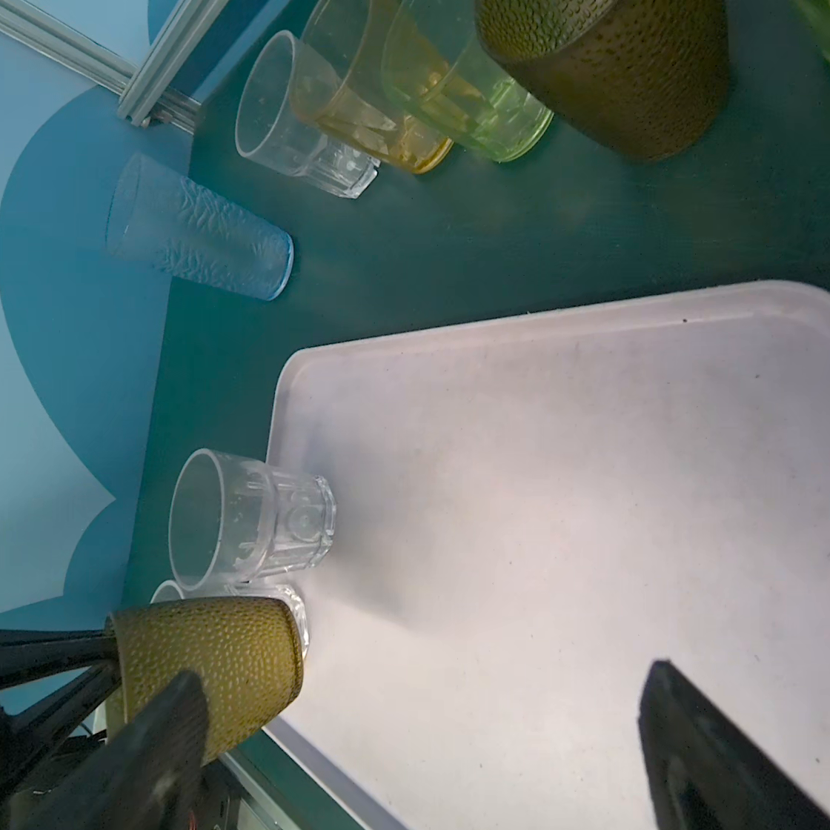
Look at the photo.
For the tray at column 608, row 476, the stationary target, which direction must the pale blue tumbler be moved horizontally in the image?
Answer: Right
With respect to the tray at column 608, row 476, where is the pale blue tumbler in depth from the camera: farther or closer?
Answer: Farther
In the camera image, is the pale blue tumbler up or down from the tray at column 608, row 476?
Answer: Up
